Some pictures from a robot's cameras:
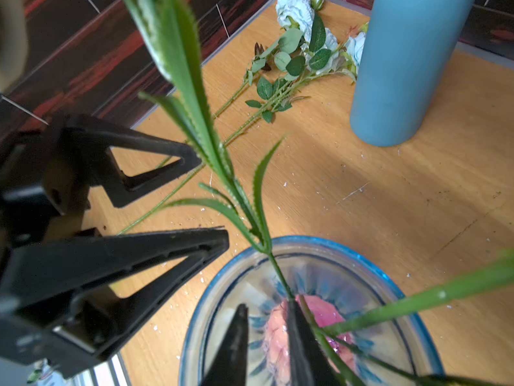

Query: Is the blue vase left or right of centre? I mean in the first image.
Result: right
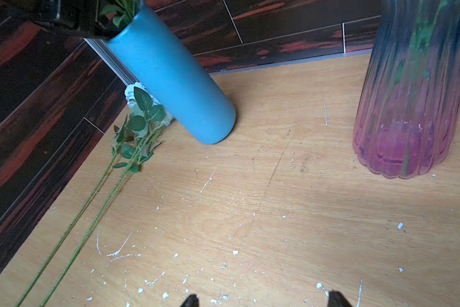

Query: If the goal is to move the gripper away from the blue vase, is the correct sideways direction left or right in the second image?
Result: right
